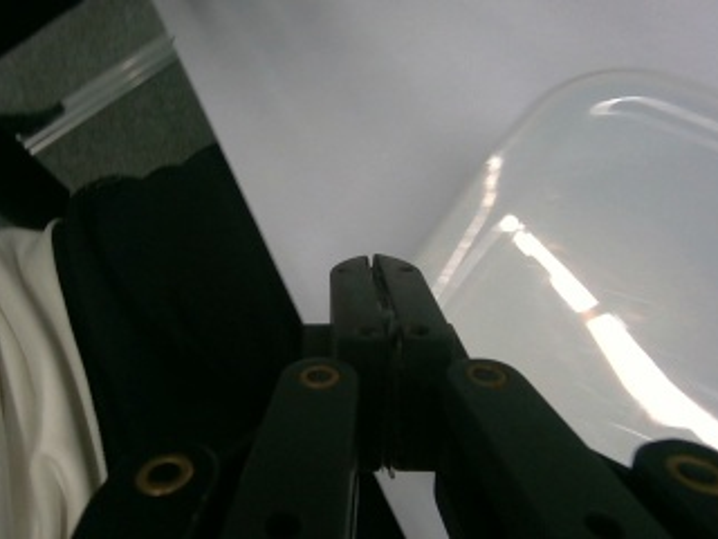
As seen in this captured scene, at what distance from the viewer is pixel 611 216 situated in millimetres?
195

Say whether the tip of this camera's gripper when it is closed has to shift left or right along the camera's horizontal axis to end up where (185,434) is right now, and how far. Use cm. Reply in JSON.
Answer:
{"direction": "left", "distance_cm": 9.8}

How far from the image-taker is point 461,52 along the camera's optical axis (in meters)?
0.228

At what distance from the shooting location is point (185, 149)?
99.8 cm

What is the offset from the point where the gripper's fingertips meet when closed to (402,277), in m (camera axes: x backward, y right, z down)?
(0.004, 0.008, -0.007)

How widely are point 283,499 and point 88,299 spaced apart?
0.274m

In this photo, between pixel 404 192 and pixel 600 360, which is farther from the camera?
pixel 404 192

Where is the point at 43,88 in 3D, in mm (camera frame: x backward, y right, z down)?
(-1122, -762, -437)

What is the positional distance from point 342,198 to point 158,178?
17.0 centimetres

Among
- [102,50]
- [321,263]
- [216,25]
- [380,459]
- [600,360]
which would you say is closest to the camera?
[380,459]

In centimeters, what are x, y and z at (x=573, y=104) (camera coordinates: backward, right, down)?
(-21.0, 9.0, -6.9)

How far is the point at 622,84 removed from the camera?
208mm

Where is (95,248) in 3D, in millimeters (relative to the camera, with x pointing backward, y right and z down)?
(-296, -167, -13)

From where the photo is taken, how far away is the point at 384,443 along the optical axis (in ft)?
0.269

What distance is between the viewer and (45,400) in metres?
0.239

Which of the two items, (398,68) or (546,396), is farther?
(398,68)

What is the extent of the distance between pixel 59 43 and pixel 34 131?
24.0 cm

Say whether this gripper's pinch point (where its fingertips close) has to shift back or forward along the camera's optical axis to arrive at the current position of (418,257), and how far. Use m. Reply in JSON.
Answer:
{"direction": "forward", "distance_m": 0.095}

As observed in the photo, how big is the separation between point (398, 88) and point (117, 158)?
3.186 ft

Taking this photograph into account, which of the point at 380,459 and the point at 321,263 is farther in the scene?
the point at 321,263

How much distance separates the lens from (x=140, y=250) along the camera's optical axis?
299 millimetres

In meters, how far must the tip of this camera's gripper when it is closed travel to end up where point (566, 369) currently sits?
0.107

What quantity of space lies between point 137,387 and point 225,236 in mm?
103

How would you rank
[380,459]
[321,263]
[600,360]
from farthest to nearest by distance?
[321,263] → [600,360] → [380,459]

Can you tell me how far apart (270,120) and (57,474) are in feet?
0.669

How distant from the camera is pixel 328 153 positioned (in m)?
0.229

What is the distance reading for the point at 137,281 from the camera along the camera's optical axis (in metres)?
0.292
